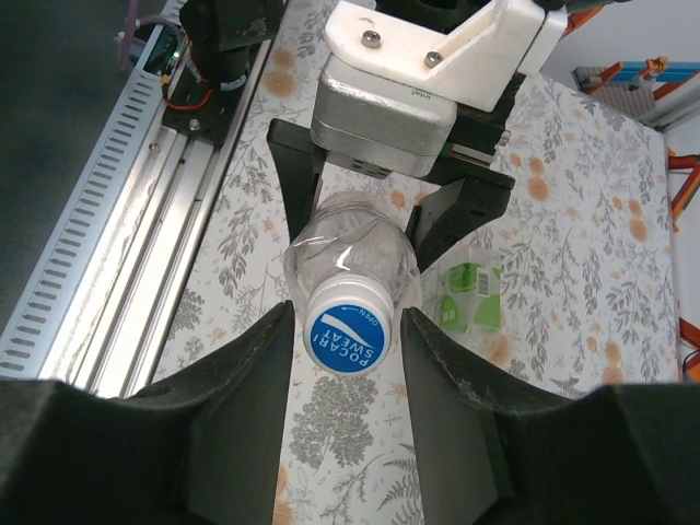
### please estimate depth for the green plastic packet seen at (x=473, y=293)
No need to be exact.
49 cm

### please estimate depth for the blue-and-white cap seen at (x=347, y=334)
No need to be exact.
14 cm

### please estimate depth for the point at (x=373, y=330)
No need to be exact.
14 cm

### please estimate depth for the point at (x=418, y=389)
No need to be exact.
10 cm

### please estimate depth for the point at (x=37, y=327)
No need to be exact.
39 cm

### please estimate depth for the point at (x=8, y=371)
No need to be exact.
37 cm

